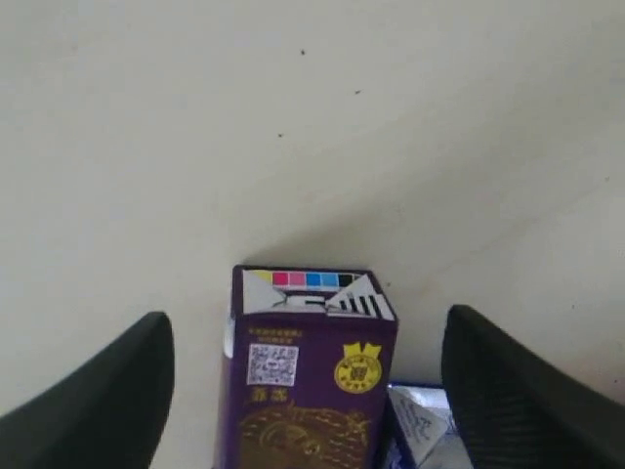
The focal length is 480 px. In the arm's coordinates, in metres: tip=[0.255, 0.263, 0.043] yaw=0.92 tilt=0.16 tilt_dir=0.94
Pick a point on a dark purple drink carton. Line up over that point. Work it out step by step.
Dark purple drink carton: at (308, 382)
Spot straight below the gripper: (297, 301)
Gap right in the image ≈ 0.003 m
Gap up in the image ≈ -0.023 m
Image right, in the arm's axes = (cos(yaw), sin(yaw)) = (cos(0.92), sin(0.92)) = (0.606, 0.796)
Image up, in the arm's axes = (-sin(yaw), cos(yaw)) = (-0.796, 0.606)
Move = gap right × image right + gap up × image up = 0.003 × (0.606, 0.796) + (-0.023) × (-0.796, 0.606) = (0.020, -0.012) m
Target = tip + move = (0.255, 0.263) + (0.020, -0.012) = (0.275, 0.251) m
Length of the move = √(0.020² + (-0.012)²) = 0.023 m
Lined up to begin with (within 0.02 m)? 0.023 ≥ 0.02, so no
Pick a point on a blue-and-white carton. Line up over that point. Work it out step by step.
Blue-and-white carton: at (420, 430)
Spot straight below the gripper: (297, 301)
Gap right in the image ≈ 0.041 m
Gap up in the image ≈ -0.048 m
Image right, in the arm's axes = (cos(yaw), sin(yaw)) = (cos(0.92), sin(0.92)) = (0.606, 0.796)
Image up, in the arm's axes = (-sin(yaw), cos(yaw)) = (-0.796, 0.606)
Move = gap right × image right + gap up × image up = 0.041 × (0.606, 0.796) + (-0.048) × (-0.796, 0.606) = (0.063, 0.004) m
Target = tip + move = (0.255, 0.263) + (0.063, 0.004) = (0.318, 0.267) m
Length of the move = √(0.063² + 0.004²) = 0.063 m
Lined up to begin with (within 0.02 m)? 0.063 ≥ 0.02, so no
